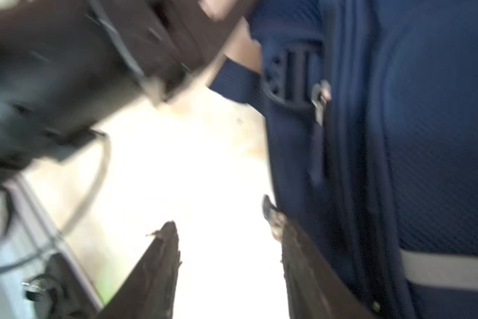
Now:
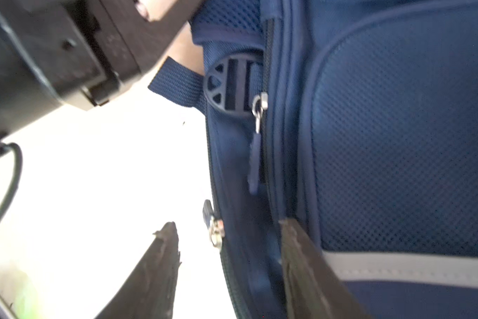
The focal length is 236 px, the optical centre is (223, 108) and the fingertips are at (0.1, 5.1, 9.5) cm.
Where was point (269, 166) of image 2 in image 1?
[333, 159]
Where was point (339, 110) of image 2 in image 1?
[416, 95]
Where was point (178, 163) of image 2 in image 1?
[236, 158]
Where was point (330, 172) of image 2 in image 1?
[408, 164]
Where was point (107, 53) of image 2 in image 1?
[179, 45]
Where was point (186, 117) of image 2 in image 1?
[243, 115]
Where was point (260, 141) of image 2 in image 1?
[323, 133]
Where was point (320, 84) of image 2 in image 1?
[391, 68]
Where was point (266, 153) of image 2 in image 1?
[330, 144]
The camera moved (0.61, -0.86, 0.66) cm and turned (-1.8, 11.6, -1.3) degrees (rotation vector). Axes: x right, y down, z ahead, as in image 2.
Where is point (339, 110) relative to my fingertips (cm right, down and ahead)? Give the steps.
Match in image 1: (416, 95)
Lens distortion: small
Without the rotation = (416, 95) rotated by (1.8, -11.6, 1.3) degrees = (347, 93)
Shift in y = 93 − 110 = -17 px
Pixels from centre = 93 − 108 = -15 px
Depth = (focal length × move down − pixels from centre × move ahead) ÷ shift = (236 × (-0.86) − (-15) × 0.66) ÷ (-17) = (-202.96 − (-9.9)) ÷ (-17) = -193.06 ÷ (-17) = 11.4 cm
Right of the camera = (x − centre x) × depth ÷ focal length = (339 − 223) × 11.4 ÷ 236 = 5.6 cm
Down from the camera = (y − centre y) × depth ÷ focal length = (110 − 108) × 11.4 ÷ 236 = 0.1 cm
From the fingertips = (right, down, depth) − fingertips = (5.6, 0.1, 11.4) − (0.1, 5.1, 9.5) = (5.5, -5.0, 1.9) cm
Would the fingertips close on that exact spot? no
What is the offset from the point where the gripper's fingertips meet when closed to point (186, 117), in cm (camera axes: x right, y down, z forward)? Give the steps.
Match in image 1: (243, 115)
Lens distortion: small, but non-square pixels can throw off triangulation
Estimated depth ≈ 19.2 cm
Right of the camera = (x − centre x) × depth ÷ focal length = (186 − 223) × 19.2 ÷ 236 = -3.0 cm
Down from the camera = (y − centre y) × depth ÷ focal length = (117 − 108) × 19.2 ÷ 236 = 0.7 cm
From the fingertips = (right, down, depth) − fingertips = (-3.0, 0.7, 19.2) − (0.1, 5.1, 9.5) = (-3.1, -4.4, 9.7) cm
Would the fingertips close on that exact spot? no
